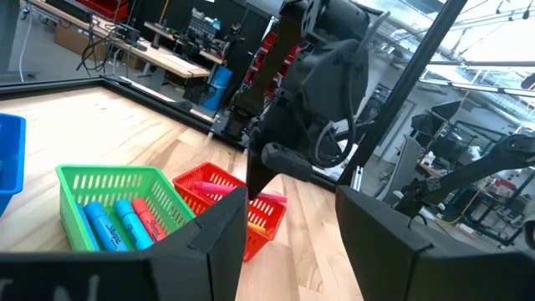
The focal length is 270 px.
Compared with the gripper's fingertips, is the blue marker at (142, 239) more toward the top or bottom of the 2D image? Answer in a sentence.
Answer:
The blue marker at (142, 239) is closer to the bottom edge than the gripper's fingertips.
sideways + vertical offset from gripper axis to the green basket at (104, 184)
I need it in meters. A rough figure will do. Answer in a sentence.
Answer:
The in-plane displacement from the gripper axis to the green basket at (104, 184) amounts to 0.20 meters left and 0.09 meters down.
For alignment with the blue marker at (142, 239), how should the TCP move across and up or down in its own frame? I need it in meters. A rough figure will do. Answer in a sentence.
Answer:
To line the gripper up with the blue marker at (142, 239) in its own frame, it should move 0.15 meters left and 0.13 meters down.
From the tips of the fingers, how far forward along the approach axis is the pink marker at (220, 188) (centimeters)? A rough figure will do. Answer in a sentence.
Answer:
Projected onto the approach axis, the distance from the fingertips to the pink marker at (220, 188) comes to 25 centimeters.
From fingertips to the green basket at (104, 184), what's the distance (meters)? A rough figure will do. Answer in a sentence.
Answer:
The gap between the jaw tips and the green basket at (104, 184) is about 0.29 meters.
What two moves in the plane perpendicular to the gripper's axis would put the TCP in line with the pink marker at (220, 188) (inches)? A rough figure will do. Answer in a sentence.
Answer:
Aligning the claw with the pink marker at (220, 188) in the tool frame takes 3 inches left and 5 inches down.
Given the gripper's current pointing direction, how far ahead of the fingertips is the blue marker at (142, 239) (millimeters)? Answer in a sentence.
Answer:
The approach-axis offset between the TCP and the blue marker at (142, 239) is 144 millimeters.
